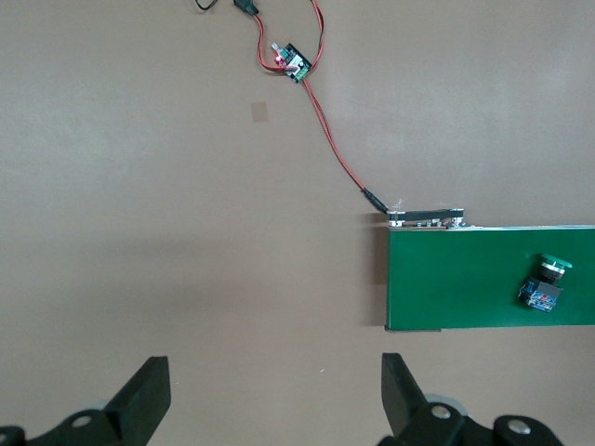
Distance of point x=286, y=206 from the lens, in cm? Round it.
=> 57
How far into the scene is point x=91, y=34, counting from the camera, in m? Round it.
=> 0.53
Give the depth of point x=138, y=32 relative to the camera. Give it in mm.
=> 532
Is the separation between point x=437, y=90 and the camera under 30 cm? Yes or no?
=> No
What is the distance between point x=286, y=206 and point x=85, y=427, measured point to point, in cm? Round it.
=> 48
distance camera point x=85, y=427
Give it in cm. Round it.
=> 10
